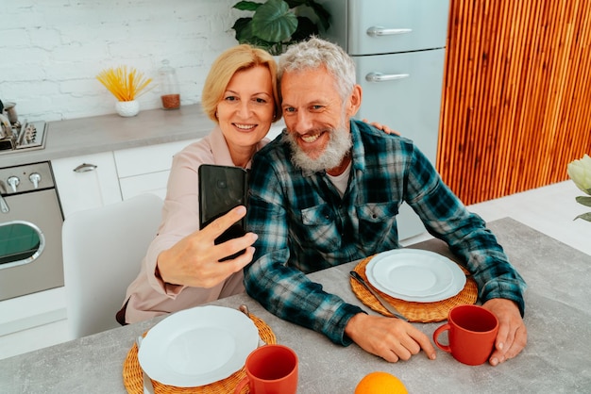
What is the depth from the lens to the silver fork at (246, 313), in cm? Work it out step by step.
Edges: (240, 304), (263, 344)
Real size across the view ~ 10.6 cm
Apparent size = sqrt((263 - 240)**2 + (344 - 304)**2) = 46 px
Focal length ~ 450 px
Depth = focal length * real size / apparent size = 450 * 10.6 / 46 = 103.7 cm
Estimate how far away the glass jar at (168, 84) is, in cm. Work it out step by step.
Edges: (164, 59), (172, 109)
Real size across the view ~ 30.6 cm
Apparent size = sqrt((172 - 164)**2 + (109 - 59)**2) = 51 px
Depth = focal length * real size / apparent size = 450 * 30.6 / 51 = 270.0 cm
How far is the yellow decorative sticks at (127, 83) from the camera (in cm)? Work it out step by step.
Edges: (105, 69), (134, 99)
Real size across the view ~ 23.5 cm
Apparent size = sqrt((134 - 105)**2 + (99 - 69)**2) = 42 px
Depth = focal length * real size / apparent size = 450 * 23.5 / 42 = 251.8 cm
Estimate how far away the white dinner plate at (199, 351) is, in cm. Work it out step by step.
Edges: (140, 367), (257, 328)
Real size across the view ~ 25.2 cm
Apparent size = sqrt((257 - 140)**2 + (367 - 328)**2) = 123 px
Depth = focal length * real size / apparent size = 450 * 25.2 / 123 = 92.2 cm
